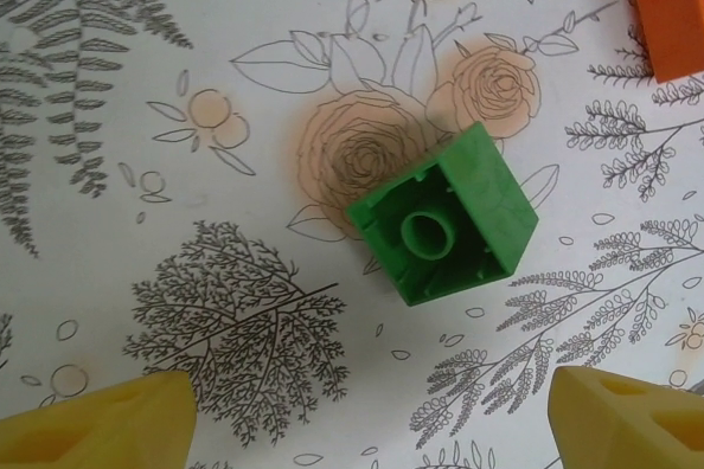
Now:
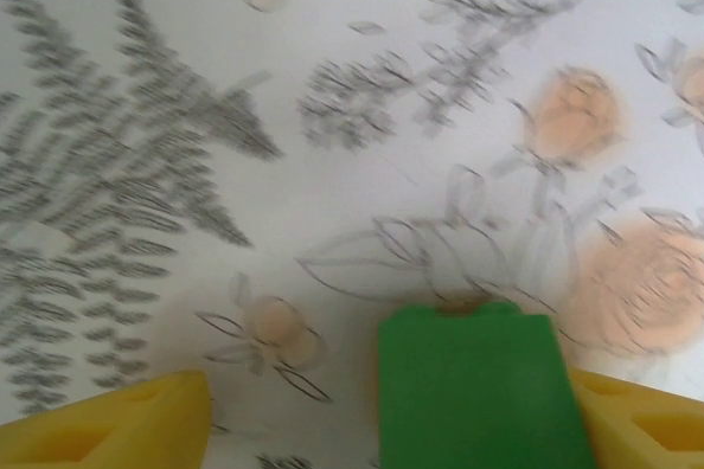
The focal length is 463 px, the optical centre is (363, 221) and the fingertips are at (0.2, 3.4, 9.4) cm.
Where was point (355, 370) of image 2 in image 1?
[273, 149]
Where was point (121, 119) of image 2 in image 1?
out of view
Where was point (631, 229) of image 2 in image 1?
[475, 46]
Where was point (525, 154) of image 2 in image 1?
out of view
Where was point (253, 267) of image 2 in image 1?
[193, 64]
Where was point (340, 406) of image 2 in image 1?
[262, 179]
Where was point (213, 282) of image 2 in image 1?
[161, 76]
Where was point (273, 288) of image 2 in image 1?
[209, 82]
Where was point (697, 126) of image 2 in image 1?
out of view
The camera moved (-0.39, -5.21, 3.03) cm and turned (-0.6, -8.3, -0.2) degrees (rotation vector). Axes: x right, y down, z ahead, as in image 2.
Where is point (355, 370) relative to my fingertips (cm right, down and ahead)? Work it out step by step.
Same point in image 1: (273, 149)
Lens distortion: small
With the camera's turn undone = (273, 149) rotated by (0.6, 8.3, 0.2) degrees = (341, 145)
Parallax in y = 145 - 370 = -225 px
Pixels from centre = 145 - 221 = -76 px
Depth = (focal length · move down - pixels from centre · move ahead) / parallax = (463 · (-5.21) - (-76) · 3.03) / (-225) = (-2412.23 - (-230.28)) / (-225) = -2181.95 / (-225) = 9.7 cm
Right of the camera = (x - centre x) · depth / focal length = (355 - 363) · 9.7 / 463 = -0.2 cm
Down from the camera = (y - centre y) · depth / focal length = (370 - 221) · 9.7 / 463 = 3.1 cm
Offset = (right, down, depth) - fingertips = (-0.2, 3.1, 9.7) - (0.2, 3.4, 9.4) = (-0.4, -0.3, 0.3) cm
Between the fingers? yes
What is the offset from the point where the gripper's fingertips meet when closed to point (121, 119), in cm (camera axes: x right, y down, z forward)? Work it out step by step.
Same point in image 1: out of view, so can't triangulate
Estimated depth ≈ 9.3 cm
Right of the camera = (x - centre x) · depth / focal length = (121 - 363) · 9.3 / 463 = -4.9 cm
Down from the camera = (y - centre y) · depth / focal length = (119 - 221) · 9.3 / 463 = -2.0 cm
Offset = (right, down, depth) - fingertips = (-4.9, -2.0, 9.3) - (0.2, 3.4, 9.4) = (-5.1, -5.4, -0.1) cm
Between the fingers? no
